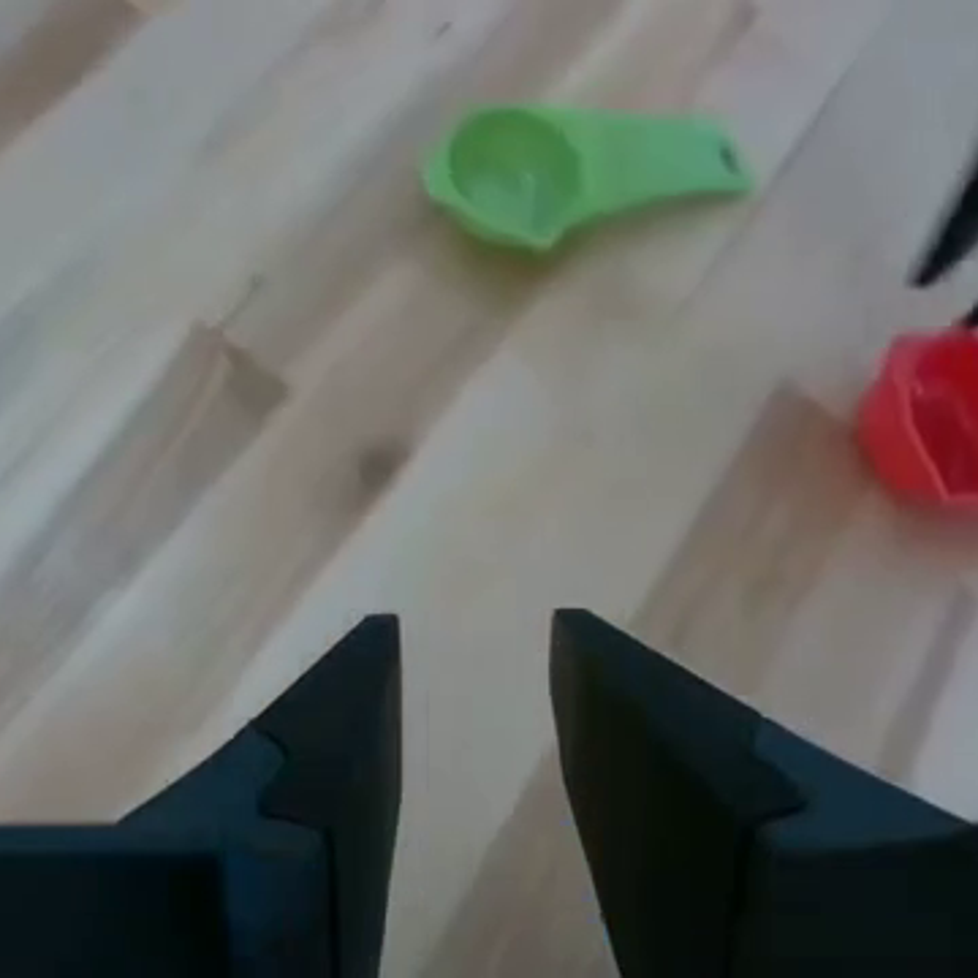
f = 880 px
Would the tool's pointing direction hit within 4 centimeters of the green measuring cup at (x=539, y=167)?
No
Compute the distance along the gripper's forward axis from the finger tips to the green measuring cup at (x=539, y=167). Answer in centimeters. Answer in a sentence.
The along-axis distance from the fingertips to the green measuring cup at (x=539, y=167) works out to 24.4 centimeters.
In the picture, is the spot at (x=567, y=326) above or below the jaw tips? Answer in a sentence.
The spot at (x=567, y=326) appears above the jaw tips in the picture.
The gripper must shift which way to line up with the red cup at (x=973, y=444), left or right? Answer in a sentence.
With the gripper as reference, the red cup at (x=973, y=444) sits to the right.
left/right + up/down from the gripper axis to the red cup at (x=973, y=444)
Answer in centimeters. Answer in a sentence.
The sideways and vertical offset from the gripper's axis to the red cup at (x=973, y=444) is 19.6 centimeters right and 3.3 centimeters down.
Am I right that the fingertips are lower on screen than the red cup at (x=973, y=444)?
Yes.
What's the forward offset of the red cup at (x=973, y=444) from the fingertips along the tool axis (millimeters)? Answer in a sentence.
Only counting the approach direction, the red cup at (x=973, y=444) is forward of the fingertip plane by 203 millimeters.
